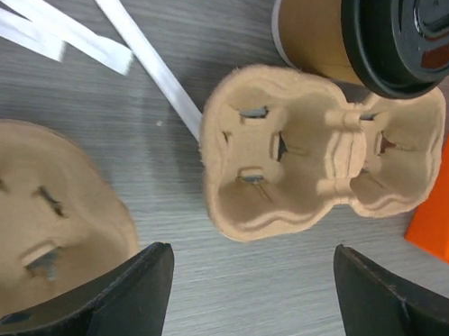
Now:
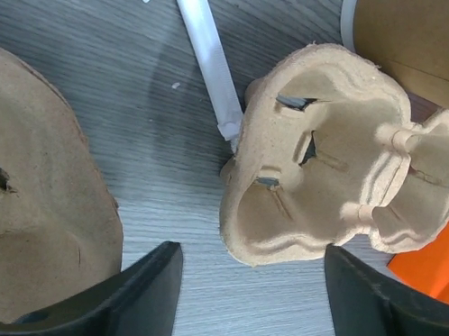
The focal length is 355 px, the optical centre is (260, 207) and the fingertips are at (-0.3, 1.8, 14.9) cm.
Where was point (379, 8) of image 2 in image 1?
[291, 28]
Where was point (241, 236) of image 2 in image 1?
[227, 219]
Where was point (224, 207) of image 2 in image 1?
[205, 198]
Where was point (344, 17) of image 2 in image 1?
[276, 40]
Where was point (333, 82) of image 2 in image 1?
[264, 90]
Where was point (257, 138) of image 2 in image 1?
[213, 143]
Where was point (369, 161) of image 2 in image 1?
[324, 143]
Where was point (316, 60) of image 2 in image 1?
[241, 80]
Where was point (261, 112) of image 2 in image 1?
[210, 124]
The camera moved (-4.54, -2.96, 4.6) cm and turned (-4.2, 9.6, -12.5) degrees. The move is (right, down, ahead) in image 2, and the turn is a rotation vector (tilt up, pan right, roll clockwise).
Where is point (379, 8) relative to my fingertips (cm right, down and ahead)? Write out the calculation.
In image 1: (291, 28)
Lens distortion: small
With the camera's turn undone = (291, 28) rotated by (4.2, -9.6, 12.5) degrees = (274, 1)
Parallax in x = 274 − 379 = -105 px
Pixels from centre = 274 − 260 = 14 px
Depth = (focal length × move right − pixels from centre × move ahead) / parallax = (355 × (-4.54) − 14 × 4.6) / (-105) = (-1611.7 − 64.4) / (-105) = -1676.1 / (-105) = 16.0 cm
Right of the camera = (x − centre x) × depth / focal length = (379 − 260) × 16.0 / 355 = 5.4 cm
Down from the camera = (y − centre y) × depth / focal length = (8 − 207) × 16.0 / 355 = -9.0 cm
Offset = (right, down, depth) − fingertips = (5.4, -9.0, 16.0) − (-0.3, 1.8, 14.9) = (5.7, -10.8, 1.1) cm
Would closing now pinch that exact spot? no
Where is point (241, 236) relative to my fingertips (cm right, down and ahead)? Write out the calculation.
In image 1: (227, 219)
Lens distortion: small
With the camera's turn undone = (227, 219) rotated by (4.2, -9.6, 12.5) degrees = (167, 179)
Parallax in x = 167 − 241 = -74 px
Pixels from centre = 167 − 260 = -93 px
Depth = (focal length × move right − pixels from centre × move ahead) / parallax = (355 × (-4.54) − (-93) × 4.6) / (-74) = (-1611.7 − (-427.8)) / (-74) = -1183.9 / (-74) = 16.0 cm
Right of the camera = (x − centre x) × depth / focal length = (241 − 260) × 16.0 / 355 = -0.9 cm
Down from the camera = (y − centre y) × depth / focal length = (236 − 207) × 16.0 / 355 = 1.3 cm
Offset = (right, down, depth) − fingertips = (-0.9, 1.3, 16.0) − (-0.3, 1.8, 14.9) = (-0.6, -0.5, 1.1) cm
Would closing now pinch that exact spot? maybe
